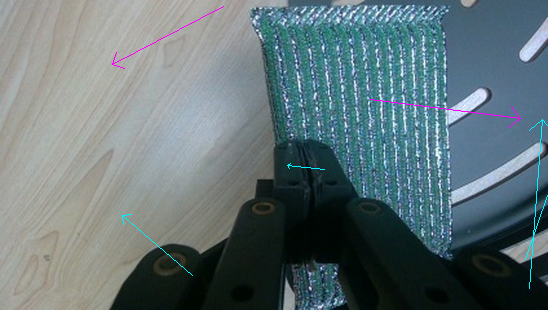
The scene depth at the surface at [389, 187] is twelve centimetres.
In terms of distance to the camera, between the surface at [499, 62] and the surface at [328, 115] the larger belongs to the surface at [499, 62].
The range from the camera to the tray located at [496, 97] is fourteen centimetres.
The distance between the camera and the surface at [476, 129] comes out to fifteen centimetres.
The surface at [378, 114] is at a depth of twelve centimetres.
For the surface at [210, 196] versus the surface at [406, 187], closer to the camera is the surface at [406, 187].
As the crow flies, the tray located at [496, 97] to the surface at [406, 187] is eight centimetres.
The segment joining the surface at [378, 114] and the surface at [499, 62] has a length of eight centimetres.
